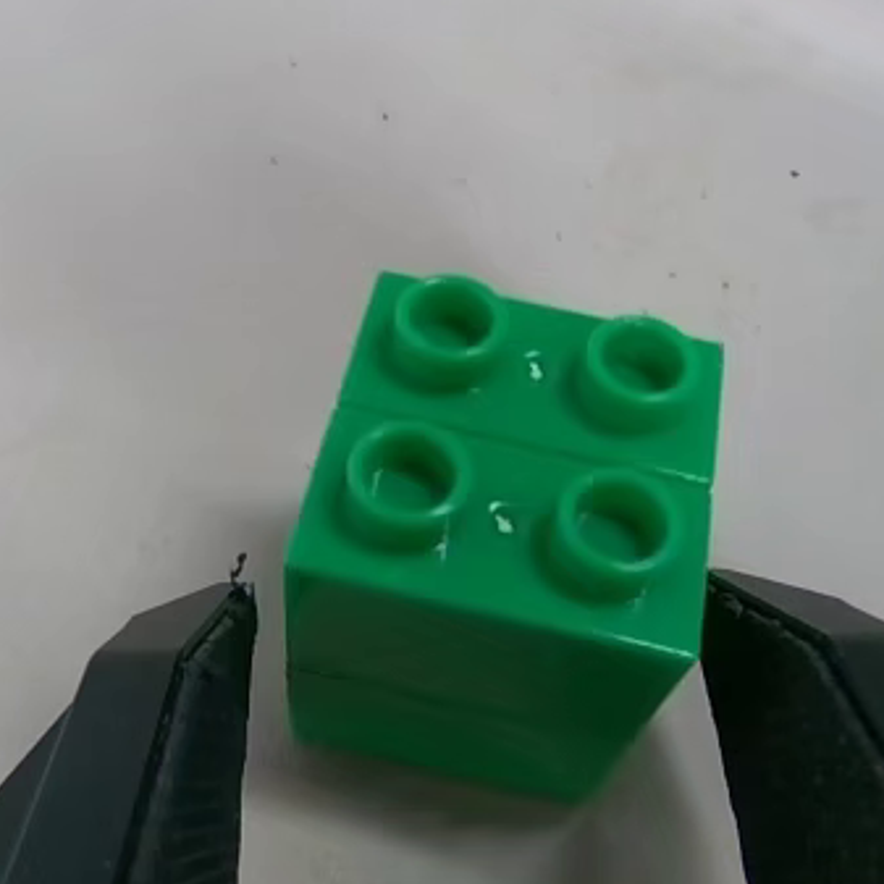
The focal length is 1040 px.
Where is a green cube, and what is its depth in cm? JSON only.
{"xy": [499, 544], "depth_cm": 8.6}
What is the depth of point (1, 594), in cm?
11.9
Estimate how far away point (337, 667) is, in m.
0.095
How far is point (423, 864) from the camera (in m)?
0.105
